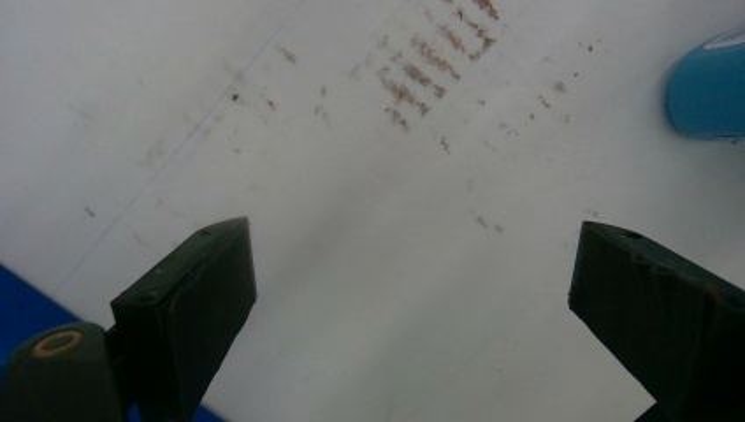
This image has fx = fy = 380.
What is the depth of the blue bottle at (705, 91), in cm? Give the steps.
Actual size ~ 4.2 cm
Opposite edges: (705, 44), (705, 138)
Apparent size = 138 - 44 = 94 px
Depth = focal length * actual size / apparent size = 380 * 4.2 / 94 = 17.0 cm
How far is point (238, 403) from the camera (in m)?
0.215
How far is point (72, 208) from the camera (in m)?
0.189
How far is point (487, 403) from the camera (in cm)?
22.2
